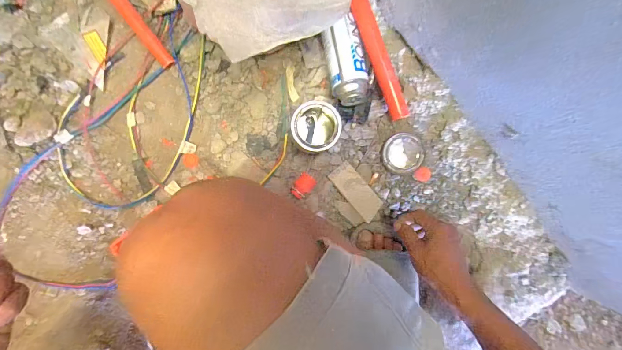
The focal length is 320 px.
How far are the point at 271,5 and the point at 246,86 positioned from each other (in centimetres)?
29.9

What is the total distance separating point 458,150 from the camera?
1.813 ft

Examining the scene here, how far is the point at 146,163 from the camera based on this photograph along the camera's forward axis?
2.055ft

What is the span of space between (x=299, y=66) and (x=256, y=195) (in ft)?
1.425

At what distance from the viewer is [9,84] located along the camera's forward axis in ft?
2.047

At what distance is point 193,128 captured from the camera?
2.062 ft

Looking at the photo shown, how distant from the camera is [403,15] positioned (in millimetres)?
534

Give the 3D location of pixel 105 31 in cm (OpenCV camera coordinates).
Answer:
(-39.5, -27.6, 61.7)

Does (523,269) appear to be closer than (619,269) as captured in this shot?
No

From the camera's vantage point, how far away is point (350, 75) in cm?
54.1

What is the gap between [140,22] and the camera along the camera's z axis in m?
0.583

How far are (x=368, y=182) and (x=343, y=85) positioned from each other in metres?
0.189

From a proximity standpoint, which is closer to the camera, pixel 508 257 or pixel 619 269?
pixel 619 269

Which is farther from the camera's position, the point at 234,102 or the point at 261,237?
the point at 234,102

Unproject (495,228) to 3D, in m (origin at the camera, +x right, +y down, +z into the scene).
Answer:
(0.330, 0.096, 0.564)

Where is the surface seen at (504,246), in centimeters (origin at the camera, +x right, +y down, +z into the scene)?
(34.9, 12.8, 56.7)

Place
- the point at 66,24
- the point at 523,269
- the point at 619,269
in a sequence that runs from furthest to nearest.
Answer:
the point at 66,24
the point at 523,269
the point at 619,269

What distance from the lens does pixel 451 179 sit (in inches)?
23.13

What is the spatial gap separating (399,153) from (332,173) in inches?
5.25

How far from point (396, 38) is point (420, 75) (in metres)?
0.087

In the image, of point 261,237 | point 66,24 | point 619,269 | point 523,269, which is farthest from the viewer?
point 66,24

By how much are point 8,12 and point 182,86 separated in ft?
1.229

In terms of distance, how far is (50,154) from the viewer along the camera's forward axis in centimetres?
61.3
